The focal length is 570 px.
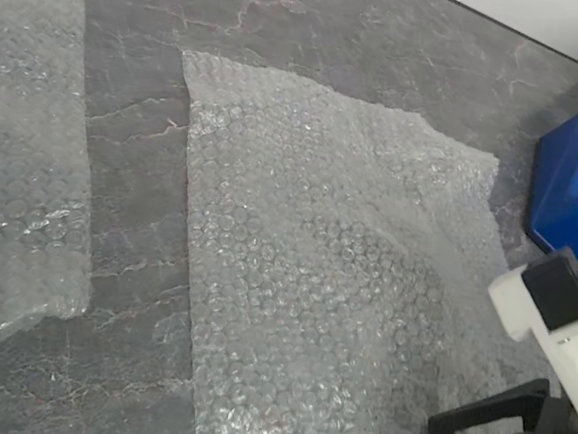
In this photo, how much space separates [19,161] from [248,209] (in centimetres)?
13.6

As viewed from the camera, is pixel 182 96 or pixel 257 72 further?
pixel 257 72

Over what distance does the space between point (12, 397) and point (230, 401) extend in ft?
0.346

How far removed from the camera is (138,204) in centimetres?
33.3

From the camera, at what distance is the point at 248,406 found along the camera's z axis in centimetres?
32.8

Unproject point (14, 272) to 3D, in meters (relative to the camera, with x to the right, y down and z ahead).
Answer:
(-0.128, 0.022, 0.281)

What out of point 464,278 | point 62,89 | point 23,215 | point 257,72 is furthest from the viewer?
point 464,278

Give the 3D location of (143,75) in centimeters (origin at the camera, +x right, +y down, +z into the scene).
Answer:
(-9.3, -8.7, 36.4)

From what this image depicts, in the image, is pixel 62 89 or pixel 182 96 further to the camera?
pixel 182 96

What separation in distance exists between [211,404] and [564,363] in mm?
178

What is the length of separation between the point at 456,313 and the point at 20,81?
33.2 cm

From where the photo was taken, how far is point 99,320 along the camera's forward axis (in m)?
0.301

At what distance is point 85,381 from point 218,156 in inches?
5.79

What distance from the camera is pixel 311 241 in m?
0.392

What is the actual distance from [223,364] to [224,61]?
0.195 m

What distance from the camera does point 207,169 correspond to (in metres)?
0.366

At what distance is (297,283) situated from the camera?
0.374 m

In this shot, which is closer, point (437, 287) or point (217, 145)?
point (217, 145)

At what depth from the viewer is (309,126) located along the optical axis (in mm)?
431

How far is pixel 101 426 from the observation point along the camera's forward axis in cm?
28.6

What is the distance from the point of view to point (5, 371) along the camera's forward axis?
0.272 metres

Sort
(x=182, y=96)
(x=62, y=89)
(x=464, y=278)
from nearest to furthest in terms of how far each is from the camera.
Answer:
1. (x=62, y=89)
2. (x=182, y=96)
3. (x=464, y=278)

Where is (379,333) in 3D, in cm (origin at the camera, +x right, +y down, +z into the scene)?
(6.1, 6.9, 39.5)
